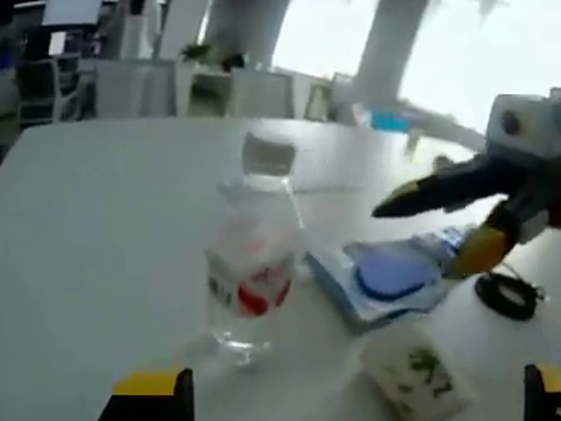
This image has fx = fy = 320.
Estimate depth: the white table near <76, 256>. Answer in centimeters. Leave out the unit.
32.1
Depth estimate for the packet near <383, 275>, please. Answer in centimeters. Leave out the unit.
37.2
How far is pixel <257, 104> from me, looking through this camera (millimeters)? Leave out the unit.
1684
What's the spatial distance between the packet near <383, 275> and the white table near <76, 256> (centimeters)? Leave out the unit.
37.3
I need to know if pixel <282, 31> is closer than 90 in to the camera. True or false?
False.
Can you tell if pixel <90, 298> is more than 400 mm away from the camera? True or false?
False.
